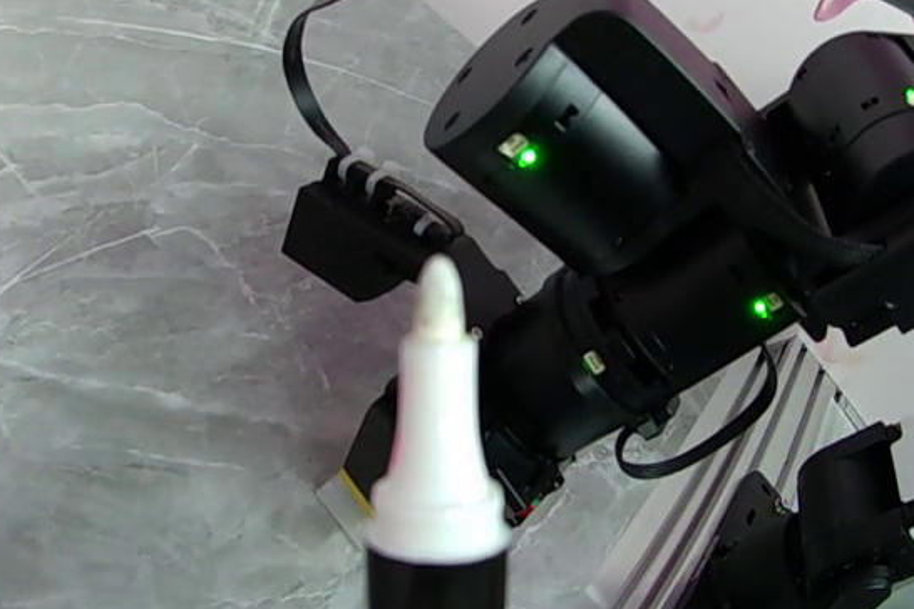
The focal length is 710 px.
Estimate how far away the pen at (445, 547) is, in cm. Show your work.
True size ≈ 1.3 cm
Edges: (369, 547), (508, 547)
Apparent size = 508 - 369 = 139 px
Distance from the camera = focal length · true size / apparent size = 710 · 1.3 / 139 = 6.6 cm
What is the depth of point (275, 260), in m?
0.374
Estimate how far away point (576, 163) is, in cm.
16.8
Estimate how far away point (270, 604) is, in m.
0.277
